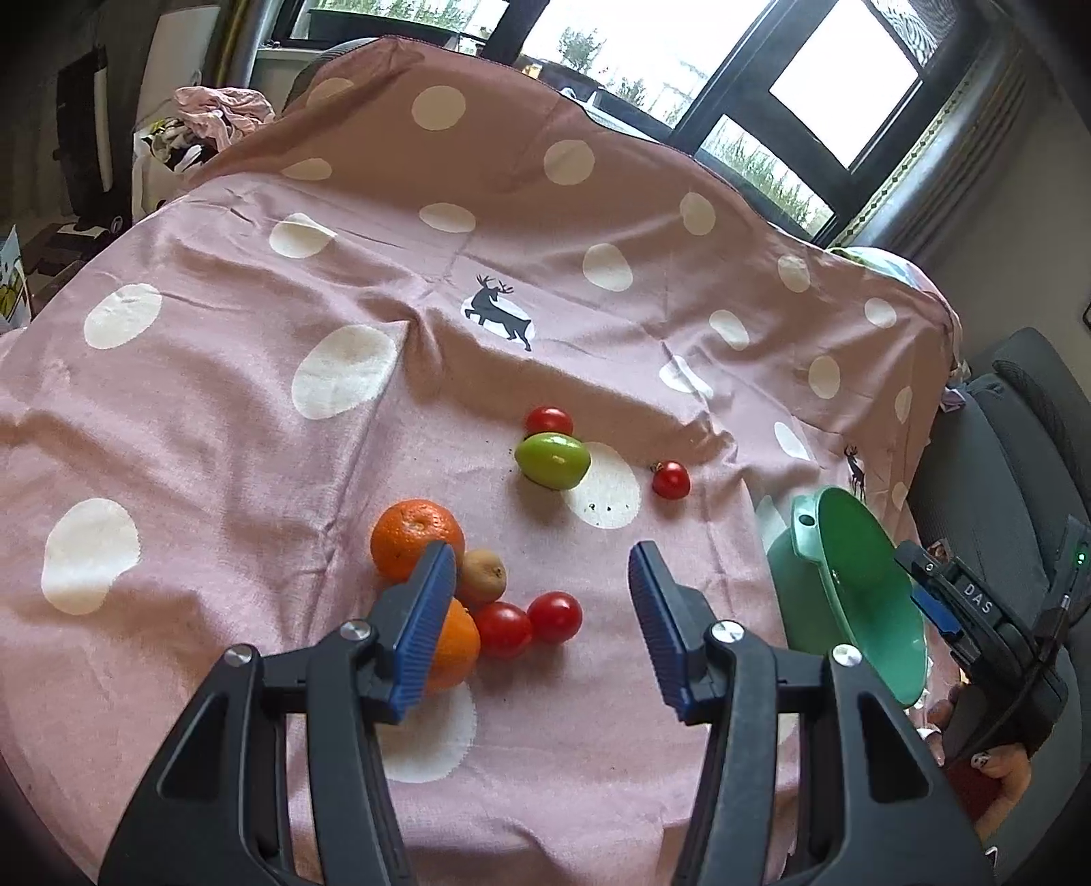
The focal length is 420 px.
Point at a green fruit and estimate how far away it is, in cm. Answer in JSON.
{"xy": [554, 459], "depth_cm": 24.9}
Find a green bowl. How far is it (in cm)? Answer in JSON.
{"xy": [819, 601], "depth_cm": 20.8}
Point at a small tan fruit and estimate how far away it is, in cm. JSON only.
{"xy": [483, 576], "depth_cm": 18.5}
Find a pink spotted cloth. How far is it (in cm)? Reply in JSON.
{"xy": [335, 333], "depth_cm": 22.9}
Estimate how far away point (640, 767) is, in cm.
16.8
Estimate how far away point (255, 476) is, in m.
0.170
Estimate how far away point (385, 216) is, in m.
0.375
